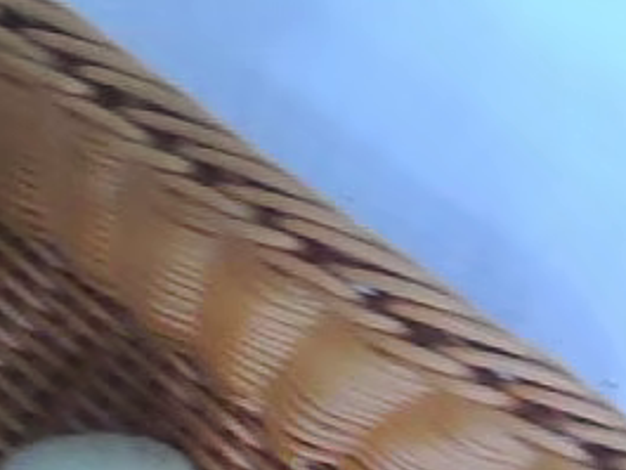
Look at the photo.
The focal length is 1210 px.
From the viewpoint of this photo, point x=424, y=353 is 8.3 in away.
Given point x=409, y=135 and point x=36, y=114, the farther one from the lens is point x=409, y=135.
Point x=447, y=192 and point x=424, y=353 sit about 4.1 in from each other.
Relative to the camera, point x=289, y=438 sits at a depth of 10.7 in.
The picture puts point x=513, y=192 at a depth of 12.1 in.
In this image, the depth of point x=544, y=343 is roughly 11.8 in.
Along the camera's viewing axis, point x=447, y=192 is 12.1 in out.
